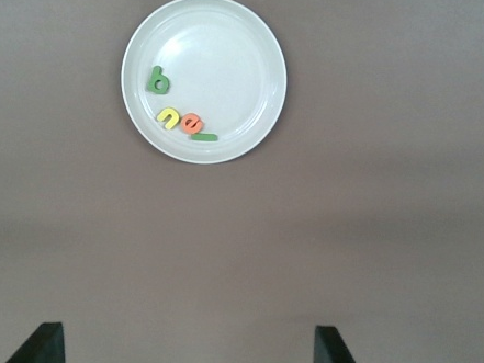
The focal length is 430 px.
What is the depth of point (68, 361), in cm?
64.2
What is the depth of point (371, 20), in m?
0.513
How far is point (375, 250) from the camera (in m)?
0.591
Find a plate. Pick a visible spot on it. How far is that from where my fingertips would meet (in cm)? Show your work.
Where the fingertips would meet: pixel (193, 335), depth: about 16.4 cm
Plate: pixel (216, 53), depth: about 52.1 cm
Forward = object depth - fingertip depth = 52.1 - 16.4 = 35.7 cm
Right of the fingertips: about 0.5 cm
Down from the fingertips: about -21.6 cm
Total distance = sqrt(forward^2 + right^2 + down^2) = sqrt(35.7^2 + 0.5^2 + (-21.6)^2) = 41.7 cm
